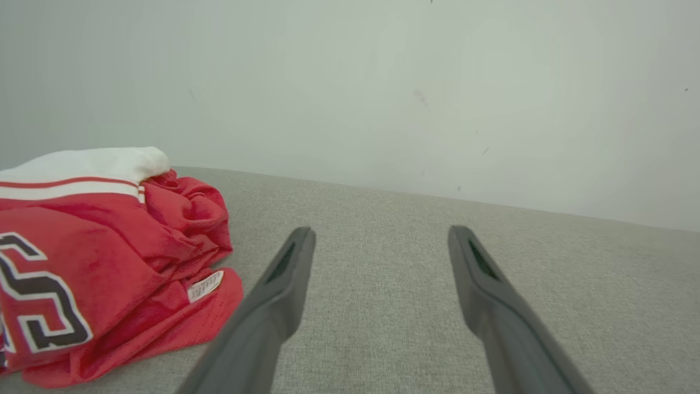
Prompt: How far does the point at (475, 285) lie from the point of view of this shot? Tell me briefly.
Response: The z-distance from the camera to the point at (475, 285) is 7.7 cm.

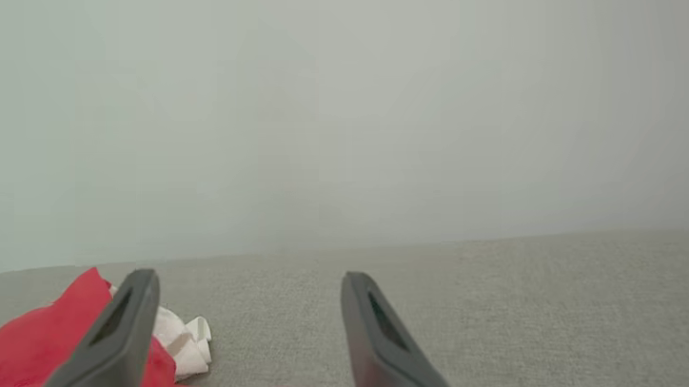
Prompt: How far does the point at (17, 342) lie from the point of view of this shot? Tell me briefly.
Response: The z-distance from the camera to the point at (17, 342) is 20.2 cm.

